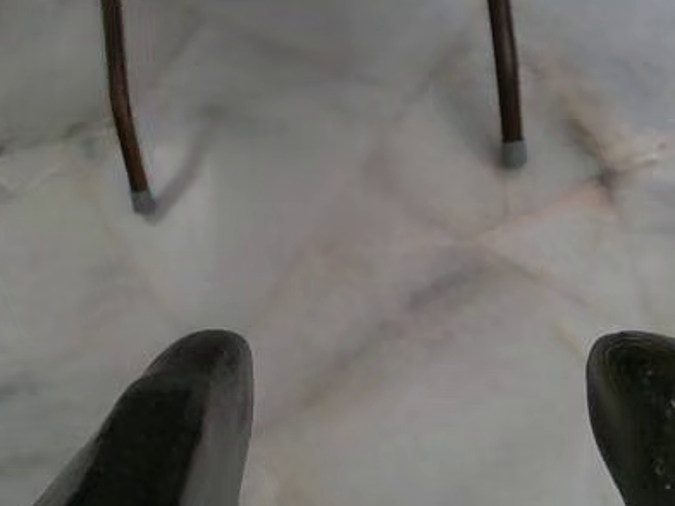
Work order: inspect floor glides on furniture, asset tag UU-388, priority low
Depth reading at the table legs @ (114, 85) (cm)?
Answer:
76.2
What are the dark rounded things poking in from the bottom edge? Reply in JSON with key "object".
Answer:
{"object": "gripper fingers"}
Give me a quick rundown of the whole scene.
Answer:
The camera looks down at a pale, marble-like floor with grey and tan veining. Two thin brown legs with grey tips come down from the top edge, and two dark gripper fingers reach in from the bottom. There's nothing between the fingers.
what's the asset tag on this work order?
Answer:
The asset tag is UU-388.
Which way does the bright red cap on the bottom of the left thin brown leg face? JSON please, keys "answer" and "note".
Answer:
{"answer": "down, against the floor", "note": "the cap is grey, not bright red"}
